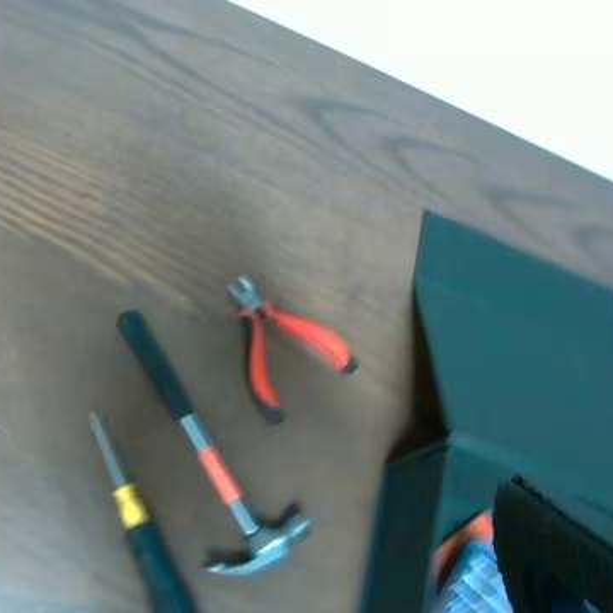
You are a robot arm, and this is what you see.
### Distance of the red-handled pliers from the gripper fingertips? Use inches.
roughly 12.3 in

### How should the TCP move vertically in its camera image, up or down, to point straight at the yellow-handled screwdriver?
Down, toward the yellow-handled screwdriver.

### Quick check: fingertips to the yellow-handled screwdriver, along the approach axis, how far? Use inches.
I'd say 5.6 in.

